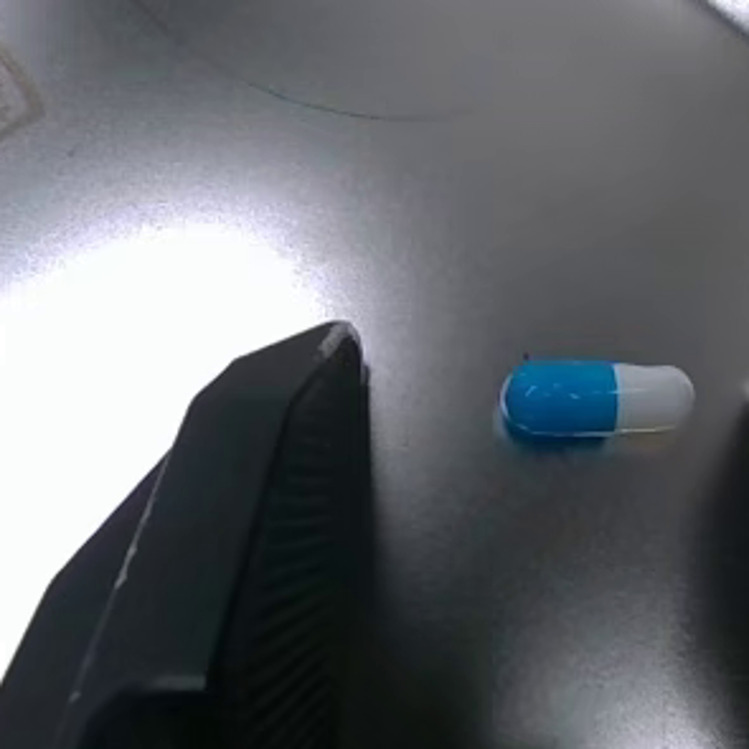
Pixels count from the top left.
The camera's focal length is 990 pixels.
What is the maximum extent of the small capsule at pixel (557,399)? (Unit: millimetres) I'd say 21 millimetres.
